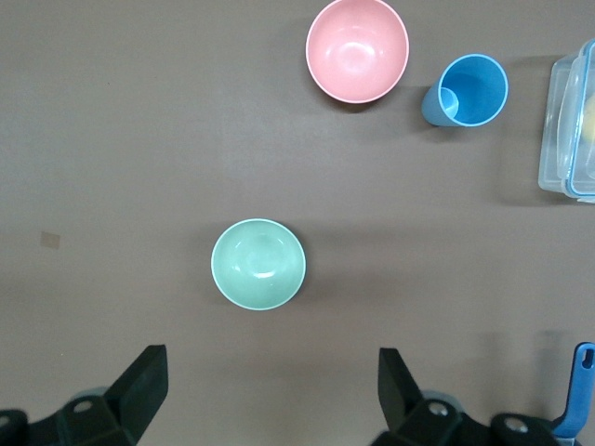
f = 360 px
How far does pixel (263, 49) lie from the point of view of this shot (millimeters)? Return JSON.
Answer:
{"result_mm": 523}
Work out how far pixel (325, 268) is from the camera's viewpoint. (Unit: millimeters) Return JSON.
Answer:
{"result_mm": 569}
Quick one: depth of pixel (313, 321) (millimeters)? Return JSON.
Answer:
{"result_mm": 582}
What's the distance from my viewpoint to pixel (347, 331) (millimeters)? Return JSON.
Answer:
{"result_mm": 582}
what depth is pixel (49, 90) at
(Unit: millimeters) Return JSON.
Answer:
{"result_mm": 534}
